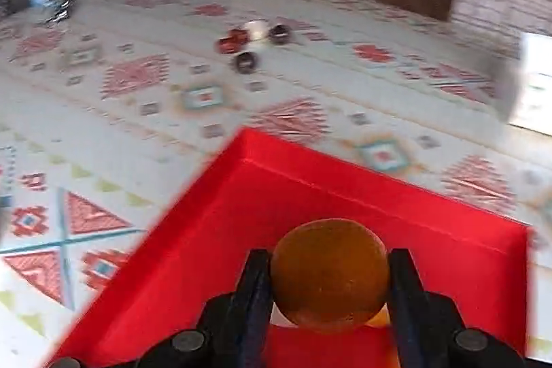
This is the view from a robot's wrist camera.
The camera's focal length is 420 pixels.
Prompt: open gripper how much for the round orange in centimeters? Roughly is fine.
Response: Something like 3 cm.

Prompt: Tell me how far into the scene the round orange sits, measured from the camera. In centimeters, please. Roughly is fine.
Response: The camera is 10 cm from the round orange.

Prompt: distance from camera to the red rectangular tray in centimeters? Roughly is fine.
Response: 32 cm from the camera.

